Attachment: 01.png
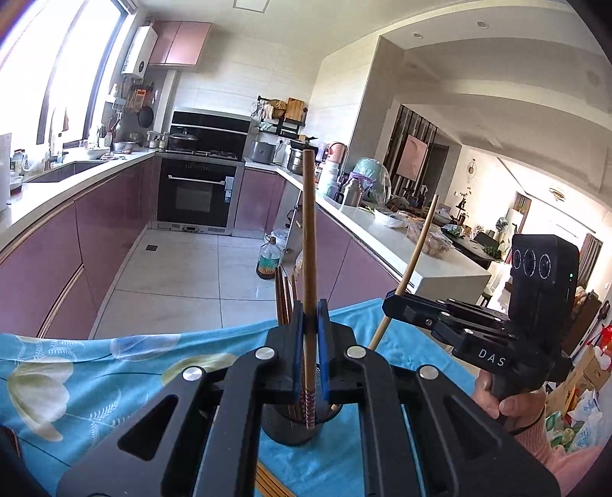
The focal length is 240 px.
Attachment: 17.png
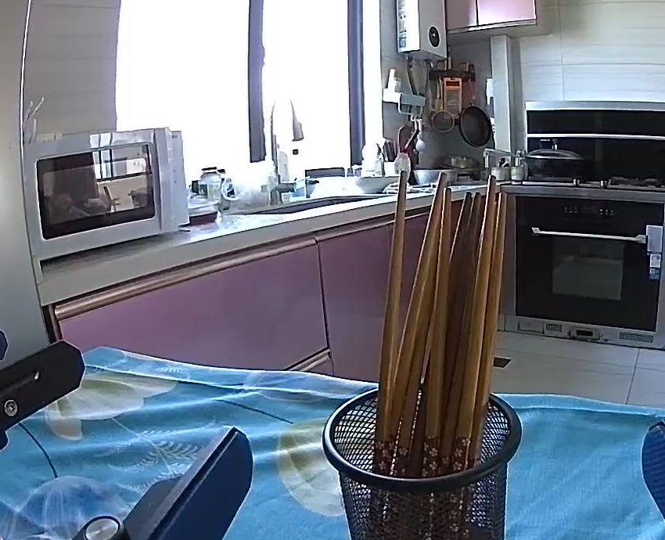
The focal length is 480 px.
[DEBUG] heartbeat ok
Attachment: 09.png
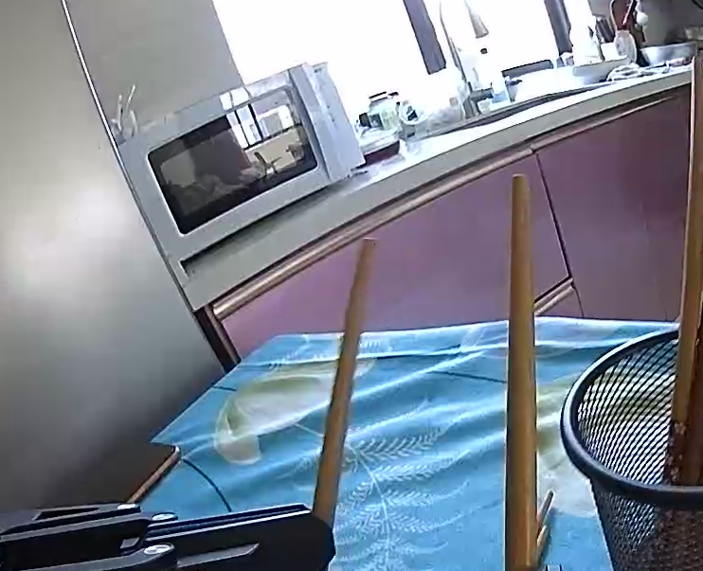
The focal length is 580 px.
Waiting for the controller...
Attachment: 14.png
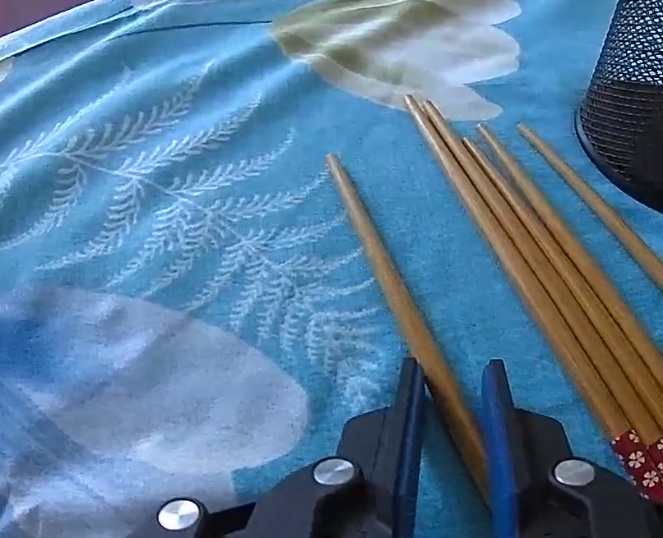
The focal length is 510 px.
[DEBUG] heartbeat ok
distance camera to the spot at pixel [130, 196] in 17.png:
1.02 meters
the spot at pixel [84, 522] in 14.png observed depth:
0.11 meters
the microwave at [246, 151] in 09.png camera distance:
1.04 meters
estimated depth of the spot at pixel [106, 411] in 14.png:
0.13 meters
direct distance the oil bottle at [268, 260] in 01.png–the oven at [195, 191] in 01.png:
1.03 meters
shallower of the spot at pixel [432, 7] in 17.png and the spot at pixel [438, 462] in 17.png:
the spot at pixel [438, 462] in 17.png
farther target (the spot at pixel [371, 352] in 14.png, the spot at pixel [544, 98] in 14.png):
the spot at pixel [544, 98] in 14.png
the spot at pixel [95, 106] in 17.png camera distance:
1.29 meters
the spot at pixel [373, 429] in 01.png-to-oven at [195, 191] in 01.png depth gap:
2.00 meters
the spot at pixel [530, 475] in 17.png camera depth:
0.29 meters
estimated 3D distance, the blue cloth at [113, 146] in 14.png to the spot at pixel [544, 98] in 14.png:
0.18 meters
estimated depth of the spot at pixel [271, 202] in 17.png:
1.80 meters
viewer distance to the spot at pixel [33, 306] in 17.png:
0.63 meters
